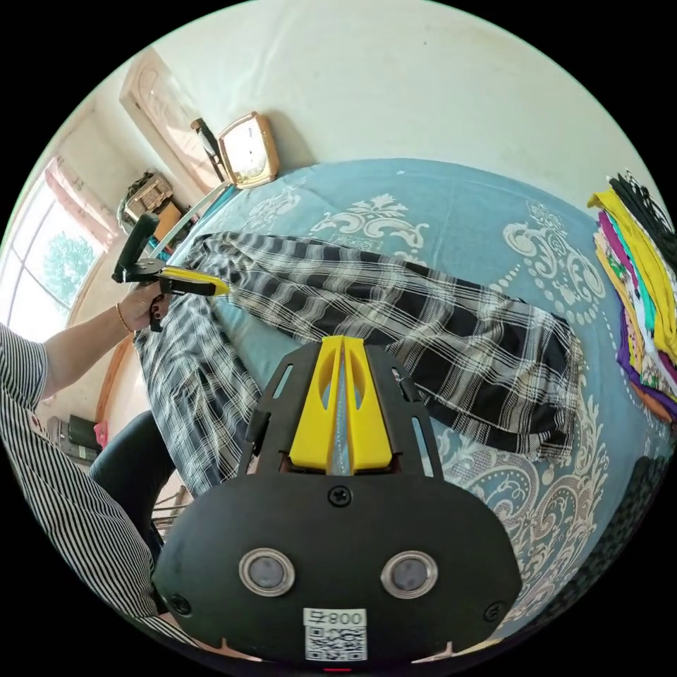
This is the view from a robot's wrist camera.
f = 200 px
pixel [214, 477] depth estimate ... 22.9 centimeters
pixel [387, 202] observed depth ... 35.9 centimeters
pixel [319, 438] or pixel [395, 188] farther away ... pixel [395, 188]
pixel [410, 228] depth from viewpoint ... 30.6 centimeters
